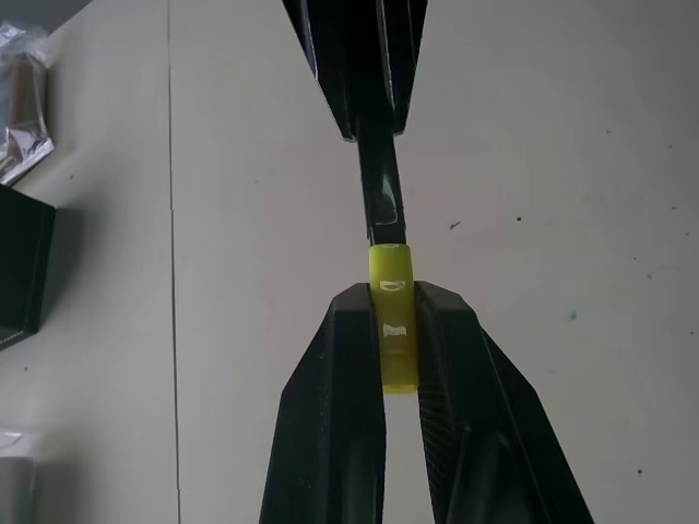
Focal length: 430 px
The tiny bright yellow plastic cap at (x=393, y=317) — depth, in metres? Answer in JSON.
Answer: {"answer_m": 0.090}
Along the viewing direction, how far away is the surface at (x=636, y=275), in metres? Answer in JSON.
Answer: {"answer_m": 0.162}
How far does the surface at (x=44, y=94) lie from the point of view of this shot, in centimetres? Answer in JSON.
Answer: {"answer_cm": 42.3}
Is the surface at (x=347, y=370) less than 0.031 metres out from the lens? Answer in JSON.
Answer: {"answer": false}
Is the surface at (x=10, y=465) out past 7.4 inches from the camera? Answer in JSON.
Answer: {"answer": true}
